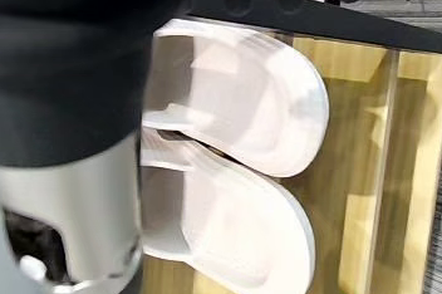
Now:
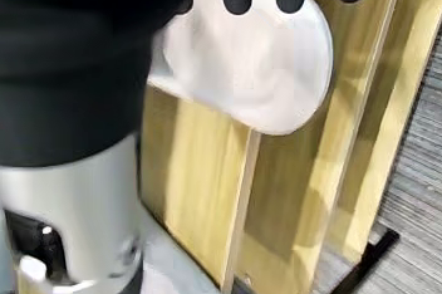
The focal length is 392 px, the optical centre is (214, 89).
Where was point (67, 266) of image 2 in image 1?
on the gripper
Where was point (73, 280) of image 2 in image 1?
on the gripper
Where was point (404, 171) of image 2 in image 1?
out of view
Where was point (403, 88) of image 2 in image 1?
[420, 207]
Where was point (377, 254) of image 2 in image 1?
out of view
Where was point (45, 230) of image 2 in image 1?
on the gripper
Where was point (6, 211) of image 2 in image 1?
on the gripper
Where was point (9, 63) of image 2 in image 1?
on the gripper
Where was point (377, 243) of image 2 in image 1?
out of view
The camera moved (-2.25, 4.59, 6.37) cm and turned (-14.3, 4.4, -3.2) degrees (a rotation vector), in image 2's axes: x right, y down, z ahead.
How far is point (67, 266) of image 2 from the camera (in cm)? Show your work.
Same point in image 1: it moves with the camera, so can't triangulate
Depth ≈ 8.0 cm
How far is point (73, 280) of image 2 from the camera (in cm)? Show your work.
Same point in image 1: it moves with the camera, so can't triangulate
Depth ≈ 8.3 cm
